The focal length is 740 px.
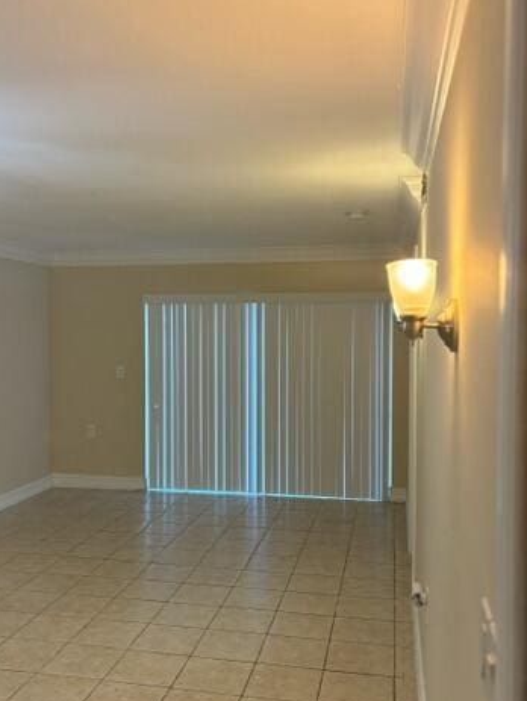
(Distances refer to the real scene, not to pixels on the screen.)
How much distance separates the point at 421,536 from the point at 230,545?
2.42 meters

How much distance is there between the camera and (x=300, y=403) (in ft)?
22.9

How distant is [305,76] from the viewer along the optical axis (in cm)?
230

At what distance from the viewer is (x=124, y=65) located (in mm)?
2189

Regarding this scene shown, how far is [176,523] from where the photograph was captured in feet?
20.4

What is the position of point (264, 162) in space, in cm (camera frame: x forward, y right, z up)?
(343, 0, 87)

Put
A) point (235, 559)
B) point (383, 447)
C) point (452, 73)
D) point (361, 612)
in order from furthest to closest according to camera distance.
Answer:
point (383, 447), point (235, 559), point (361, 612), point (452, 73)

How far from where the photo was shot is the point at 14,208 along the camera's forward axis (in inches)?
185

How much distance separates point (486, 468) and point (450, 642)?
0.86 metres

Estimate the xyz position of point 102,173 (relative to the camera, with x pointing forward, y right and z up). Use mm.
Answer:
(3630, -798, 875)

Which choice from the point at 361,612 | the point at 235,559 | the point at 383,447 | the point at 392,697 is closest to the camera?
the point at 392,697

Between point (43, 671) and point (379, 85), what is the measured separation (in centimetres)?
302

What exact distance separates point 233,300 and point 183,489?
194 cm

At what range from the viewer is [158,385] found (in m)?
7.30

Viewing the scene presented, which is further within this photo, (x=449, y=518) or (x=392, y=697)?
(x=392, y=697)

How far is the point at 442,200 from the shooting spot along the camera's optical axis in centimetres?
224

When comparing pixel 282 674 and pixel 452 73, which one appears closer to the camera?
pixel 452 73

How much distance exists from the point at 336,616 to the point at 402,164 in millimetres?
2511

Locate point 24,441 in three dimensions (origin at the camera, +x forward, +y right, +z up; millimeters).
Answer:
(7013, -2295, -874)

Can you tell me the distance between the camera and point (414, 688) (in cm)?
341

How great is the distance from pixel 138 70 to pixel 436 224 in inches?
42.9

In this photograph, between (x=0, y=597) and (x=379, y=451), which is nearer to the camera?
(x=0, y=597)

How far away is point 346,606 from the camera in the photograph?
4.37m
